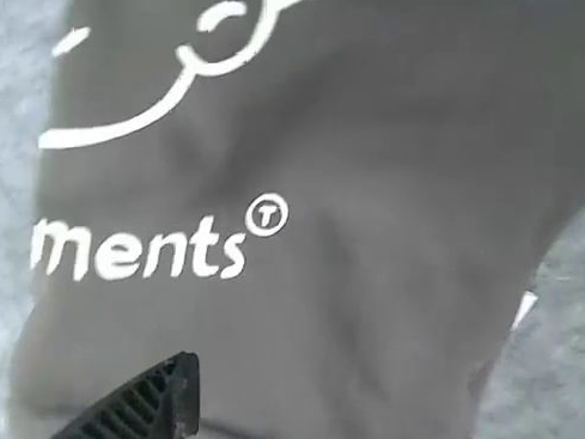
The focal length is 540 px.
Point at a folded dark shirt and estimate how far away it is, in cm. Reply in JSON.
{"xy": [323, 236], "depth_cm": 16.3}
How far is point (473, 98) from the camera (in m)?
0.149
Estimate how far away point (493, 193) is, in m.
0.154
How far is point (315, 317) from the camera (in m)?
0.170
